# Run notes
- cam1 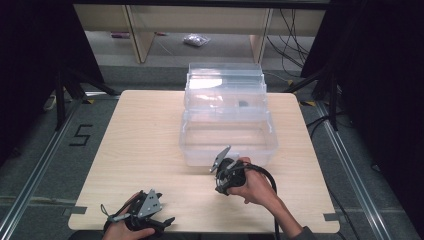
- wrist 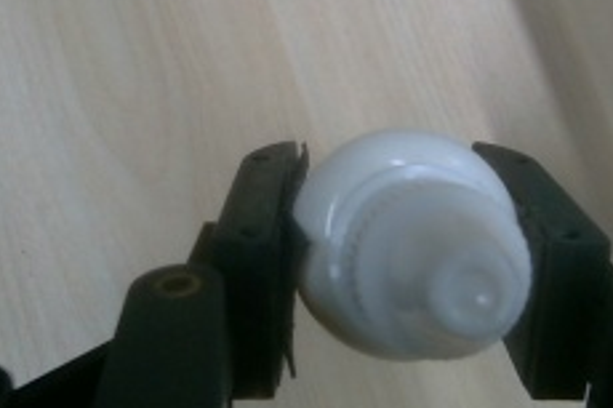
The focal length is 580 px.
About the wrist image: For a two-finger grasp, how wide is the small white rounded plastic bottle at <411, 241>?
approximately 3.0cm
